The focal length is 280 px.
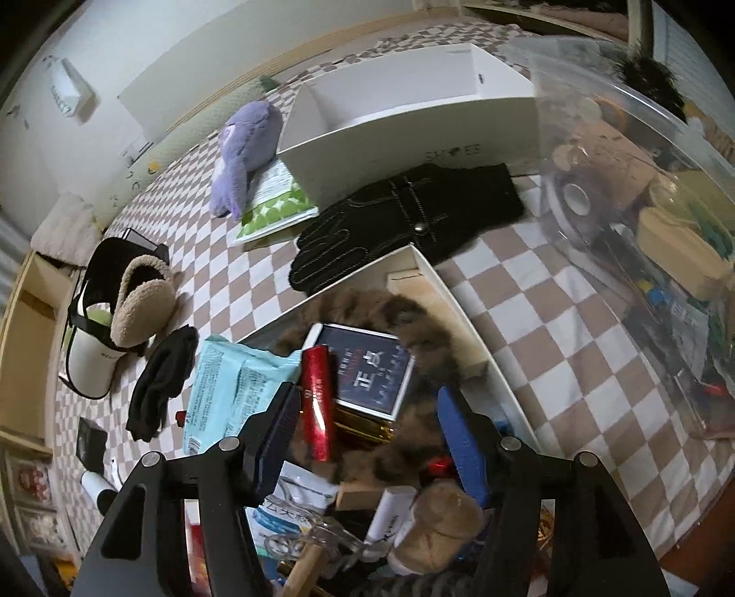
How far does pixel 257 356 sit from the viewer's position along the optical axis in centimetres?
20.3

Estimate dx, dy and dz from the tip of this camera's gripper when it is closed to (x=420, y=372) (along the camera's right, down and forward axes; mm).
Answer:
(28, -3, 34)

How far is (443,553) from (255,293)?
35.2 cm

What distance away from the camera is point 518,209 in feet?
0.845

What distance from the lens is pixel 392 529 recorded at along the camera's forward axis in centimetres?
14.8

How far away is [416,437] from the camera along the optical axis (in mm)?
144

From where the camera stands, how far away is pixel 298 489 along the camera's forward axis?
171mm

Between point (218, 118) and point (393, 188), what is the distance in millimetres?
868

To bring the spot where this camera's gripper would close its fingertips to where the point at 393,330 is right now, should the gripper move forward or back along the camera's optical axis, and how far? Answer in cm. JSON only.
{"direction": "forward", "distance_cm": 5.9}

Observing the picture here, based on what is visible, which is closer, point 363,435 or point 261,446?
point 261,446

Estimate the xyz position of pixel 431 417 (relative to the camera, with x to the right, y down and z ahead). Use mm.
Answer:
(33, 56, 147)

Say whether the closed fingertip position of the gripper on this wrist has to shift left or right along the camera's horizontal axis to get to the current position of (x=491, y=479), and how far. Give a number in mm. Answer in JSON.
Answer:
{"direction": "right", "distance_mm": 32}

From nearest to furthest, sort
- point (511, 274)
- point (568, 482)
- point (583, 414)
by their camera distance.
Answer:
point (568, 482), point (583, 414), point (511, 274)

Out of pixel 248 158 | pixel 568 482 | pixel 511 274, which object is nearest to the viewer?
pixel 568 482

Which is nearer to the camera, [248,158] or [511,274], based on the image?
[511,274]

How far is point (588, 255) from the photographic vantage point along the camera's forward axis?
0.679 ft

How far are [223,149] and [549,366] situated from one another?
19.50 inches

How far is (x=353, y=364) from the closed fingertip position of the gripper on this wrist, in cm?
7.0

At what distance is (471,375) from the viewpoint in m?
0.199

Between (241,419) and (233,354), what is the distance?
5.1 centimetres

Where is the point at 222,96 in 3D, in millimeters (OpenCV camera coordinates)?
(-534, -793, 689)

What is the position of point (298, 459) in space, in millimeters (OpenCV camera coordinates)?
(-51, 102, 179)

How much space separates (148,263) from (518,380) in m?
0.549

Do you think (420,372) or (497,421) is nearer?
(420,372)

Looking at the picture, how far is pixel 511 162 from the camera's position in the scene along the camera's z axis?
27.5cm

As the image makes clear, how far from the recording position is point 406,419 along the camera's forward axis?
6.02 inches

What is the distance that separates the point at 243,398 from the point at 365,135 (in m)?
0.268
